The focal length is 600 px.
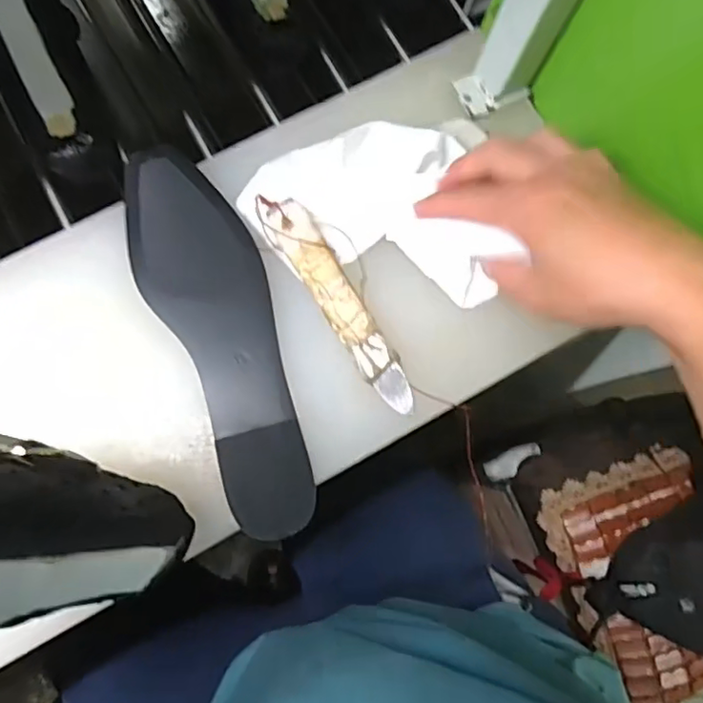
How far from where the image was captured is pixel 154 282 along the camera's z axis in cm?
40.1

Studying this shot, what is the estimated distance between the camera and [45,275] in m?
0.395

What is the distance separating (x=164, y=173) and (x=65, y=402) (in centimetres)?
17.4

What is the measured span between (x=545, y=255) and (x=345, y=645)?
25.2cm

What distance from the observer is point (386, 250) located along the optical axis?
1.383 ft

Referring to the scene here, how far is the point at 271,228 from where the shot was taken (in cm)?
40.9

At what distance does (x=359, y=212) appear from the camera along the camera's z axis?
42.0 centimetres

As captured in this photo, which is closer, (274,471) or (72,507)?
(72,507)

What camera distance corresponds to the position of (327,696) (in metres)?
0.319

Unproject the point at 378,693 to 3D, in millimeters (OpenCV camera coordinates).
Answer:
(13, 175, 310)

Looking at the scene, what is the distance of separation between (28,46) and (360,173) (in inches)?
10.68

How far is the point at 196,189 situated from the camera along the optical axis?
416 millimetres

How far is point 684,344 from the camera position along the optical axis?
11.91 inches

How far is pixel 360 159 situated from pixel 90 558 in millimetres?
303

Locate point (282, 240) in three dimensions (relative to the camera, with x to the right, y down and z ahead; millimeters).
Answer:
(-48, -76, 406)

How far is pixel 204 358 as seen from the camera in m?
0.394

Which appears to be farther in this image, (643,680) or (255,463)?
(643,680)

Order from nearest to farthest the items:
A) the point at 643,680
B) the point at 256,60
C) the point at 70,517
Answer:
the point at 70,517
the point at 256,60
the point at 643,680

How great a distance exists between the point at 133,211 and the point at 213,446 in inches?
6.89

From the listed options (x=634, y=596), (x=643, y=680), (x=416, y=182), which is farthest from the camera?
(x=643, y=680)

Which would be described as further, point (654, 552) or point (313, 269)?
point (654, 552)

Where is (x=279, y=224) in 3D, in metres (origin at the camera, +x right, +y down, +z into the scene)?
(-0.051, -0.088, 0.409)

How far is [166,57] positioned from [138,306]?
505mm
